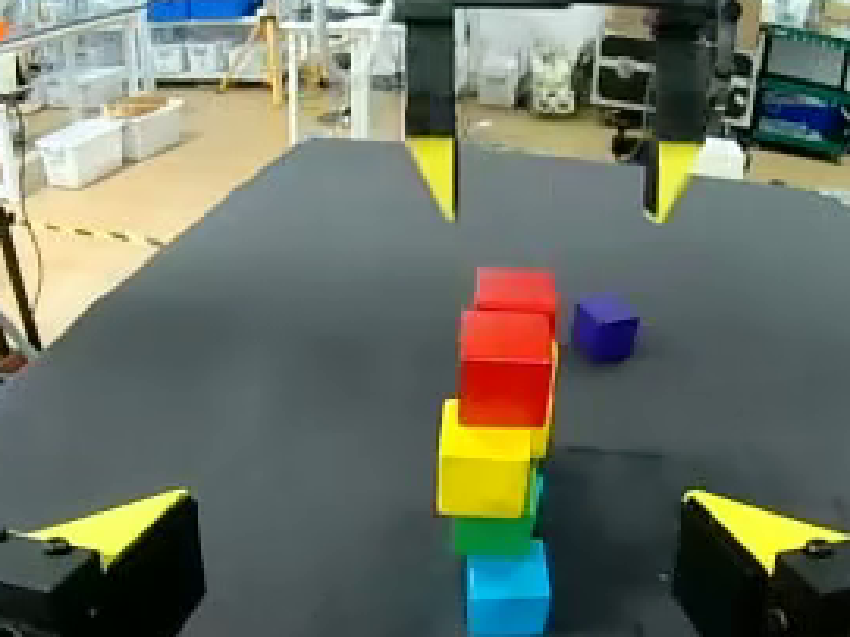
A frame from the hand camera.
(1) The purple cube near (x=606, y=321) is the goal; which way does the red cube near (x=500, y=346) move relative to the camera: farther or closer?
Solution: farther
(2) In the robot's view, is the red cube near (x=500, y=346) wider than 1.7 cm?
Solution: yes
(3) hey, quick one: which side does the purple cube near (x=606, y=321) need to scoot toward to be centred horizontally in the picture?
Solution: left
